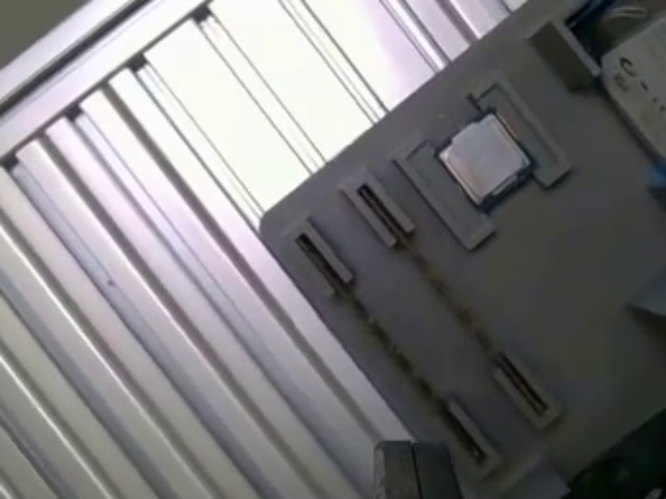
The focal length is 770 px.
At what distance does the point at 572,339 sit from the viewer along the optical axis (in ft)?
1.208

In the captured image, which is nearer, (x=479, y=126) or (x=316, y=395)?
(x=479, y=126)

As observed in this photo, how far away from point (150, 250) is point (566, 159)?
8.08 inches

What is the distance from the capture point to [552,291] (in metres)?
0.367

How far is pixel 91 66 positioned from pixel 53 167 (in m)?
0.053

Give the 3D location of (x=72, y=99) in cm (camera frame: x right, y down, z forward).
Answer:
(-12.7, -7.3, 37.6)

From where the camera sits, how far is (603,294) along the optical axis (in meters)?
0.367

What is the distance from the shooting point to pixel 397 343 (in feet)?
1.212

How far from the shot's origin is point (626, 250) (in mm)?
366

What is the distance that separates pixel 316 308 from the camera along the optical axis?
0.372 meters

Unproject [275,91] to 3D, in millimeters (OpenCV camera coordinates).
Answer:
(-28, -77, 374)

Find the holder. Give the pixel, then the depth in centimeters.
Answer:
[589, 337], 36.8 centimeters

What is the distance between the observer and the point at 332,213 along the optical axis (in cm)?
36.6

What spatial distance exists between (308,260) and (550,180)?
0.393 ft

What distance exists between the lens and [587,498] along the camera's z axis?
324 mm

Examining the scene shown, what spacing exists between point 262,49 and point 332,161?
0.065 metres
